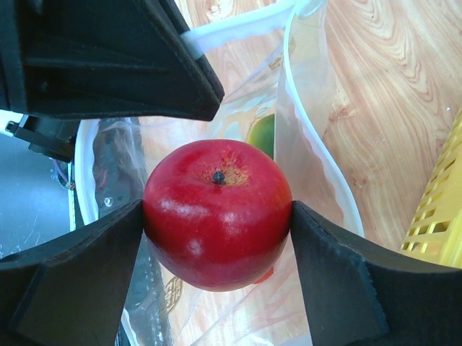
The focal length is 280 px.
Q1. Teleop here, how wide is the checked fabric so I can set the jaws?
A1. No checked fabric in view.

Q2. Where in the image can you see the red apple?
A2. (217, 212)

